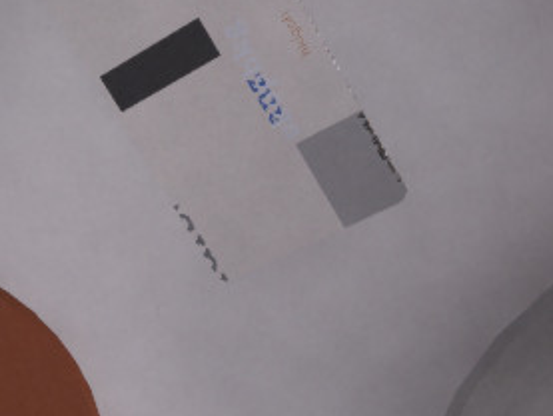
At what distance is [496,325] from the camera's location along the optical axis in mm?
262

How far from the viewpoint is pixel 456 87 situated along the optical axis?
243 millimetres

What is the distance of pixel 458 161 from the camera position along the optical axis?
0.25m

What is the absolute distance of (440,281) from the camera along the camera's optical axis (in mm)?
261

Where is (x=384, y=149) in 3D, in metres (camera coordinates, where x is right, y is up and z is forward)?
(0.025, 0.013, 0.252)

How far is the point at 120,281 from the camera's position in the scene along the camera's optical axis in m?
0.28

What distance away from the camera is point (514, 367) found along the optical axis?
23.6cm

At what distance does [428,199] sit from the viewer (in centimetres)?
25.4

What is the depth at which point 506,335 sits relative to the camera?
0.23 m

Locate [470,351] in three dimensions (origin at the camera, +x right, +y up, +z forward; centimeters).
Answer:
(4.7, -3.5, 26.6)

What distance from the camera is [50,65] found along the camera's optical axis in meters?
0.26
